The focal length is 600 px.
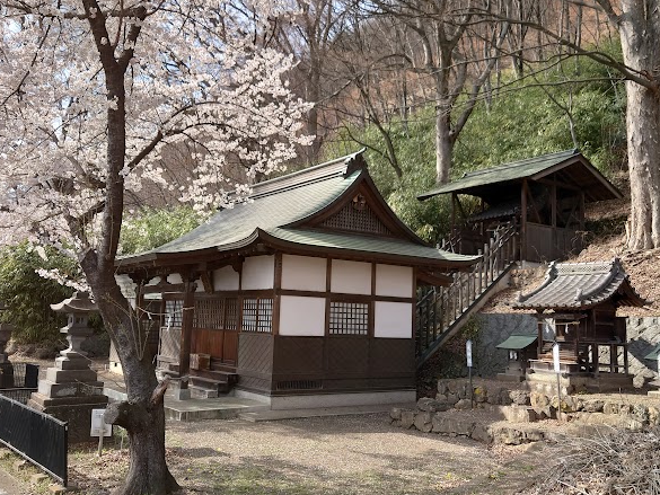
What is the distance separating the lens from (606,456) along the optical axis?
12.5ft

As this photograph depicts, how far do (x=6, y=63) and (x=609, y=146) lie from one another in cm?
2103

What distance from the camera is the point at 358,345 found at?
13.1 metres

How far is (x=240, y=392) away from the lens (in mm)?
12799

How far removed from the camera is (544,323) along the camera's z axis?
12.0 meters

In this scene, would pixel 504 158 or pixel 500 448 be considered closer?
pixel 500 448

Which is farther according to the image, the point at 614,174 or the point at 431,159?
the point at 431,159

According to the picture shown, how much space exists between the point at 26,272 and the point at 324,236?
13162mm

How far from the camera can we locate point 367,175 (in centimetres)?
1394

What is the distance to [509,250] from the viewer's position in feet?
58.4

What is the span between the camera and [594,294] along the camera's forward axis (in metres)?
10.7

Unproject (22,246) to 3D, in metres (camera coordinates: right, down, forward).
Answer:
(-10.70, -0.05, 20.75)

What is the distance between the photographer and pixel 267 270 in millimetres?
12529

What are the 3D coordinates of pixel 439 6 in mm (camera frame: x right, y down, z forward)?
(3981, -8787, 21449)

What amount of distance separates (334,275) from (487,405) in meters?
4.03

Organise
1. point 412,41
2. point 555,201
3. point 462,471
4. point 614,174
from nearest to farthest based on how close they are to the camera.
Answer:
point 462,471 → point 555,201 → point 614,174 → point 412,41

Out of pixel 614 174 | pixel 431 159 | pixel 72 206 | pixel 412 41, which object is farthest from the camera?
pixel 412 41

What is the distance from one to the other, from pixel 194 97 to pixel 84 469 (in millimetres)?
5686

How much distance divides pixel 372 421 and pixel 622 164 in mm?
16506

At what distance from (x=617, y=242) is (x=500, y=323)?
4.99 m

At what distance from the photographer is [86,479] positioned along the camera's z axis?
703 cm

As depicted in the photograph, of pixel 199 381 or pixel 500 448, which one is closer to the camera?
pixel 500 448

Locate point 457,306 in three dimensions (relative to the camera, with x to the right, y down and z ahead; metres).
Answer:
(3.45, 1.58, 16.25)
